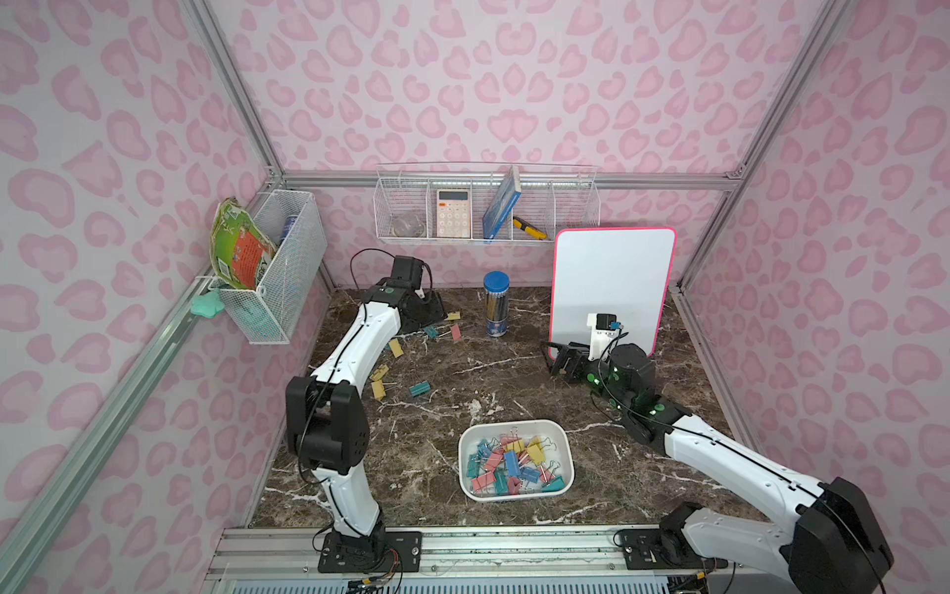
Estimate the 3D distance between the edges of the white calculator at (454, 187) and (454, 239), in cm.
13.1
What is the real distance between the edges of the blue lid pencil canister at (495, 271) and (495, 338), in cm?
21.8
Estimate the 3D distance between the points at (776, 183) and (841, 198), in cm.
18.1
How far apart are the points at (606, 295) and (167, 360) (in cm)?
88.1
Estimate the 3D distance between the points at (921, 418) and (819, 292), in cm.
28.1
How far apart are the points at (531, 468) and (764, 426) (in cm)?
61.3
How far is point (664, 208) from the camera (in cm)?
106.4
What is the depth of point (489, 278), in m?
0.966
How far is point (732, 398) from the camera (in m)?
1.007
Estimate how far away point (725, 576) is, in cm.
71.3
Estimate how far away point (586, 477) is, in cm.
84.4
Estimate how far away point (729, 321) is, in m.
1.068
